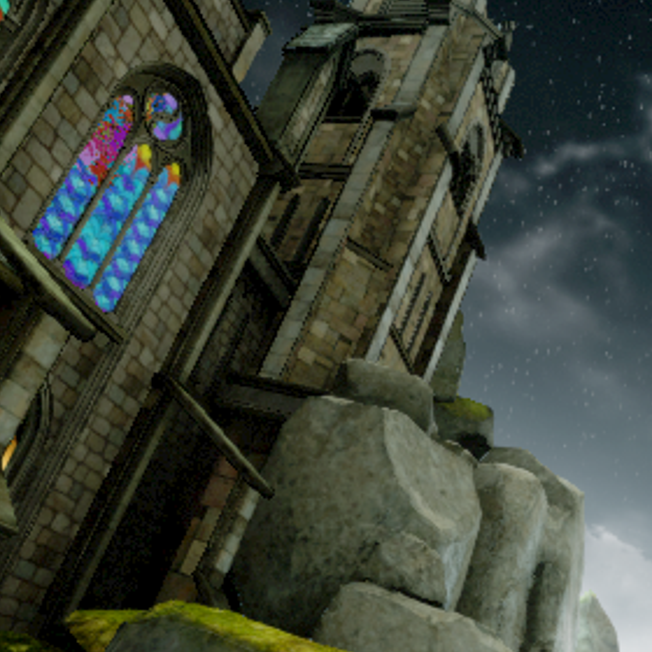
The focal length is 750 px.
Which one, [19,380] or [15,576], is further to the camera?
[15,576]

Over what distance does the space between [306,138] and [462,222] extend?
790 cm

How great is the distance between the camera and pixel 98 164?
2148 centimetres

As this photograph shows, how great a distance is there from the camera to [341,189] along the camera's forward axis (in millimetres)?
22333

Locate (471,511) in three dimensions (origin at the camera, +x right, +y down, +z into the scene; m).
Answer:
(3.55, 4.54, 17.44)

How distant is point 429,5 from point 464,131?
3886 millimetres

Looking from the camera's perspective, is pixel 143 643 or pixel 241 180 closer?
pixel 143 643

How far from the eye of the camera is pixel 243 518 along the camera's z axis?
14475 millimetres

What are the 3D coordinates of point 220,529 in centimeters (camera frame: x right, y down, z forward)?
(-204, 399, 1415)

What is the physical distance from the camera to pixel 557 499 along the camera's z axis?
2362cm

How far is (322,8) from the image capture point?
27414 mm

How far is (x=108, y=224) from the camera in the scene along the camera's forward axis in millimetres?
20860

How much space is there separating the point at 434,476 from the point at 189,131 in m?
9.54

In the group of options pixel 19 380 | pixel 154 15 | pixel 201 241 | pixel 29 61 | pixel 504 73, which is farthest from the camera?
pixel 504 73

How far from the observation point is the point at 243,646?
26.6 ft

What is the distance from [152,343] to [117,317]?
0.96 m

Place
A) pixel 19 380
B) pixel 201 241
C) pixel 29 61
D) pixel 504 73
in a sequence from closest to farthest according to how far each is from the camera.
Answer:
pixel 19 380, pixel 29 61, pixel 201 241, pixel 504 73

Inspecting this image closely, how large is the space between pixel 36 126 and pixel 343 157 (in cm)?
1158

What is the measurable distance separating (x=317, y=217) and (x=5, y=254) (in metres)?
13.3

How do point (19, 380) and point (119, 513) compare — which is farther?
point (119, 513)

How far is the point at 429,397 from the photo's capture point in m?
18.8

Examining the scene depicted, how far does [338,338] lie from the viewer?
67.4 ft

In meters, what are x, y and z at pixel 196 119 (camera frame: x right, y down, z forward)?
(-2.78, -4.35, 17.73)
